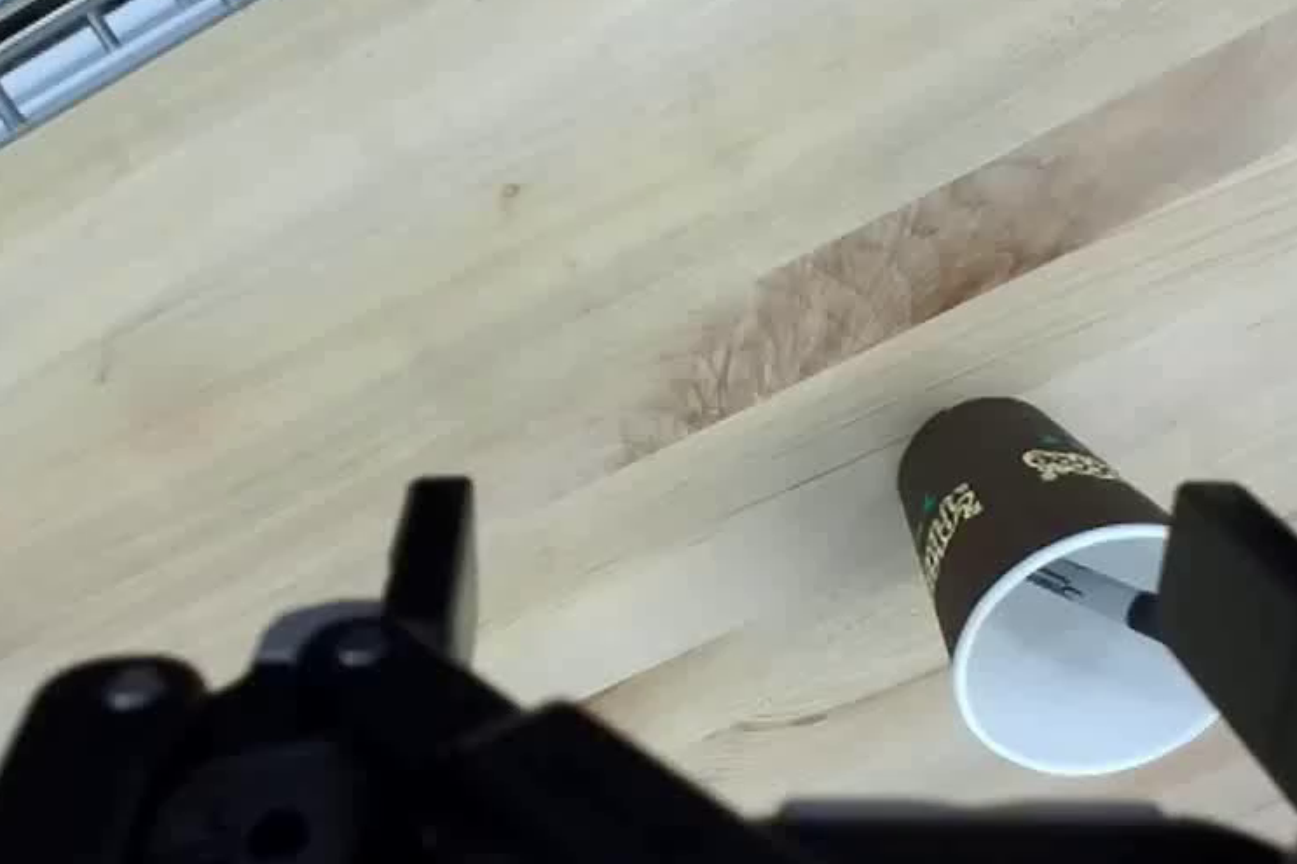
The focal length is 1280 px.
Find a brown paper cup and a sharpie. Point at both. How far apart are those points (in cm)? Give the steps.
Brown paper cup: at (997, 508), depth ≈ 38.2 cm
Sharpie: at (1098, 594), depth ≈ 39.2 cm
Difference in the image plane ≈ 4.4 cm
Depth difference = 39.2 - 38.2 = 1.0 cm
Straight-line distance = √(difference in the image plane² + depth difference²) = √(4.4² + 1.0²) = 4.5 cm
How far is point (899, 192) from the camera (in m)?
0.414
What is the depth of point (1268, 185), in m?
0.421
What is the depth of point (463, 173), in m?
0.403
